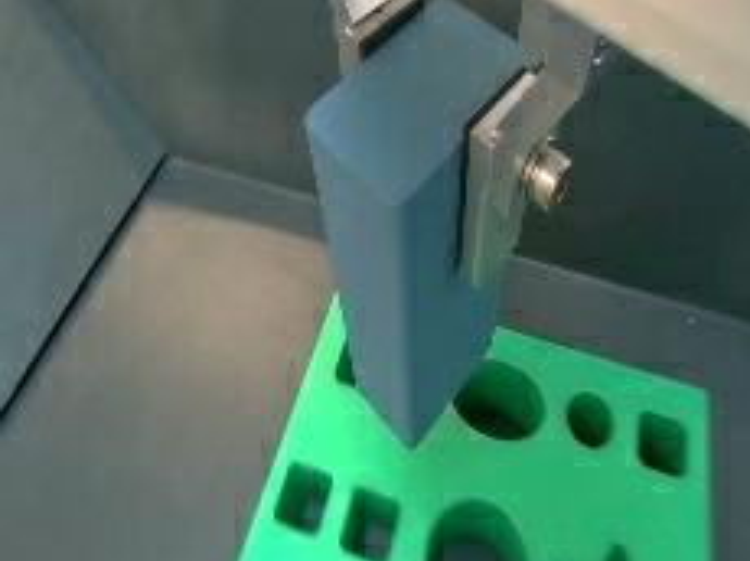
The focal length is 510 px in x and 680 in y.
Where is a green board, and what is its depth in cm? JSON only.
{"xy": [542, 556], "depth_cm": 25.7}
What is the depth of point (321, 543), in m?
0.27
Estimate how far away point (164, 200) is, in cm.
44.8
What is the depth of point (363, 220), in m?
0.12
